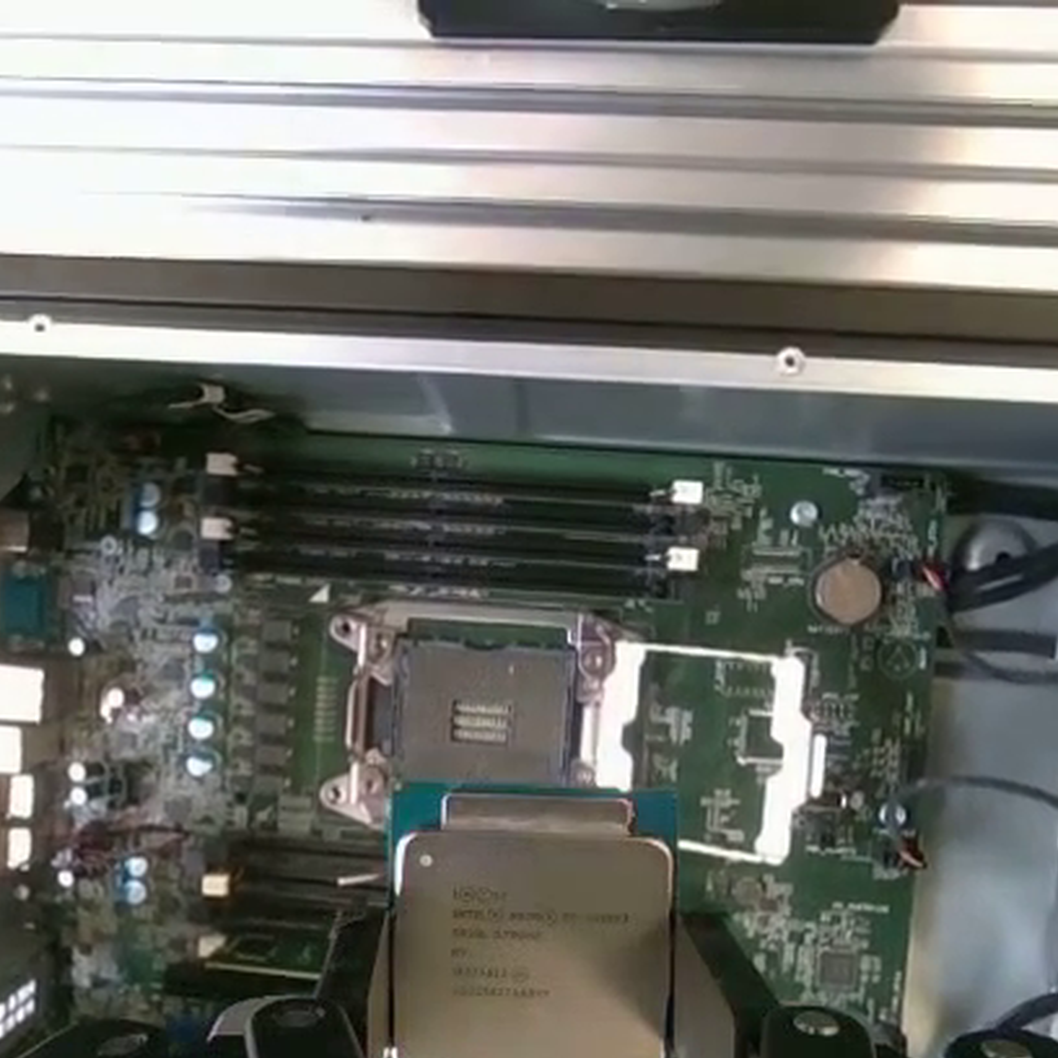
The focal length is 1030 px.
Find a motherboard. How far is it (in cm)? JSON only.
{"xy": [304, 623], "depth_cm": 34.2}
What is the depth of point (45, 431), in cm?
34.3
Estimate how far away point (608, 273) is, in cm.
18.3
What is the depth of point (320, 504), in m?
0.338
